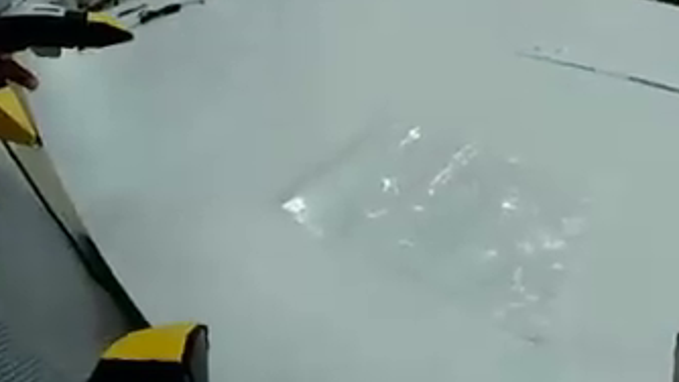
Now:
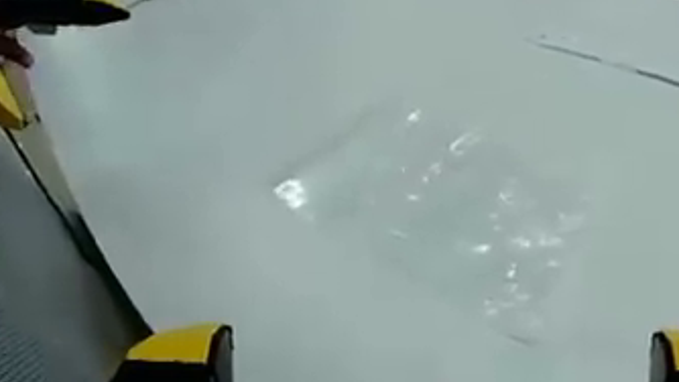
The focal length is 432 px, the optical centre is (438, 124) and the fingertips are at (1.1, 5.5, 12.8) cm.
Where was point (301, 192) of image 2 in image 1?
[306, 207]
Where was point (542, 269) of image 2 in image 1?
[548, 271]
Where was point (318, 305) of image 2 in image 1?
[326, 316]
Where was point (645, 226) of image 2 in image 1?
[646, 227]
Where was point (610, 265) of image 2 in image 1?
[614, 265]
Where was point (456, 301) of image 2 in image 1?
[462, 305]
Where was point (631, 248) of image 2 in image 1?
[633, 249]
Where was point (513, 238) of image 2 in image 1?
[518, 243]
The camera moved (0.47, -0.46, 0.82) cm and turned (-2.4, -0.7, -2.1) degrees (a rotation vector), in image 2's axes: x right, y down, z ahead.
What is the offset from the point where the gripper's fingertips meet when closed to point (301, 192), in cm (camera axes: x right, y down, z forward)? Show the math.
Match in image 1: (306, 207)
Lens distortion: small
Without the rotation = (306, 207) rotated by (2.4, 0.7, 2.1) degrees = (310, 183)
Shift in x = 310 - 301 = 9 px, too small to triangulate
Depth: about 33.0 cm
Right of the camera: about -10.9 cm
Down from the camera: about 5.4 cm
From the fingertips = (right, down, depth) - fingertips = (-10.9, 5.4, 33.0) - (1.1, 5.5, 12.8) = (-12.0, -0.1, 20.2) cm
Between the fingers? no
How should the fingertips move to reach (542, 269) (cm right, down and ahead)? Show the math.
Match in image 1: (548, 271)
Lens distortion: too large to triangulate
Depth: about 26.8 cm
Right of the camera: about 6.9 cm
Down from the camera: about 9.6 cm
From the fingertips = (right, down, depth) - fingertips = (6.9, 9.6, 26.8) - (1.1, 5.5, 12.8) = (5.8, 4.1, 14.0) cm
Between the fingers? no
